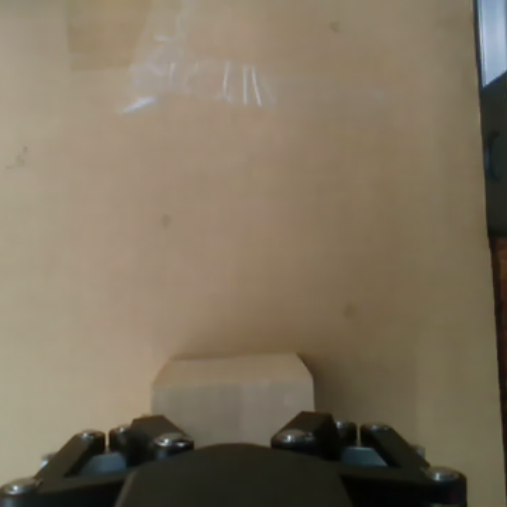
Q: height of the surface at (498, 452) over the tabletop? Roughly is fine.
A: 0 mm
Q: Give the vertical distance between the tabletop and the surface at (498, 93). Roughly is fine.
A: 25 mm
